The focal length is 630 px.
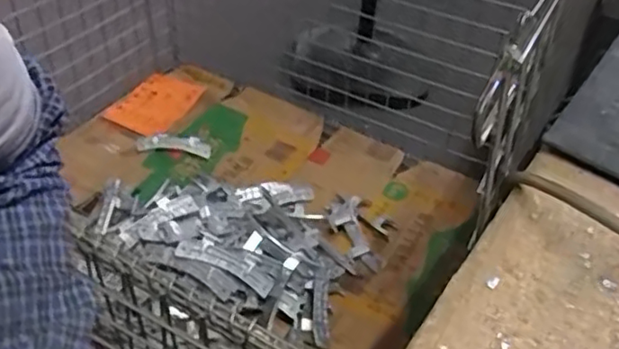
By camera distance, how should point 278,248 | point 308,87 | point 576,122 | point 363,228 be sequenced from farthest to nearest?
point 308,87, point 363,228, point 278,248, point 576,122

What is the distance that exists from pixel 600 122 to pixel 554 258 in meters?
0.162

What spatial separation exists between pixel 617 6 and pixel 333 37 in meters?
0.787

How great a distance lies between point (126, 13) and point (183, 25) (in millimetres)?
161

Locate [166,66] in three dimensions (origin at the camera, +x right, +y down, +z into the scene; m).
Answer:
(-0.384, -0.292, 1.711)

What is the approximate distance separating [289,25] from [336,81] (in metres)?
0.176

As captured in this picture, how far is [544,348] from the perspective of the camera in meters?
0.340

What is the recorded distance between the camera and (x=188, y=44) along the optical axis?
1.661 meters

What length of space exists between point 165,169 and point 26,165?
1.033 meters

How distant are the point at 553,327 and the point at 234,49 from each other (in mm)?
1368

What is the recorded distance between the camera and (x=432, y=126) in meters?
1.392

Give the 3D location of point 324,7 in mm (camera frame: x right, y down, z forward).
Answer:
(34, -376, 1416)

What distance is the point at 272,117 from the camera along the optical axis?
5.214ft

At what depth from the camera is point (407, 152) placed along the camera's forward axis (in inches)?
57.10

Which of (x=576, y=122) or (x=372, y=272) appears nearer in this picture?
(x=576, y=122)

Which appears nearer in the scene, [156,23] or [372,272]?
[372,272]

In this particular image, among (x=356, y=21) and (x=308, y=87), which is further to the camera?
(x=308, y=87)

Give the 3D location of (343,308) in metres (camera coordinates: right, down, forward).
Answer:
(0.060, 0.239, 1.125)

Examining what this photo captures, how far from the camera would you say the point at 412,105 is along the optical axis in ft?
4.628

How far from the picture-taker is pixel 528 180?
0.415m

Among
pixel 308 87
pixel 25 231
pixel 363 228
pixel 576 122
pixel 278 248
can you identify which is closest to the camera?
pixel 25 231

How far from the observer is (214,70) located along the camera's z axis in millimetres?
1664

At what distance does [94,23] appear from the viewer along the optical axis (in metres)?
1.435
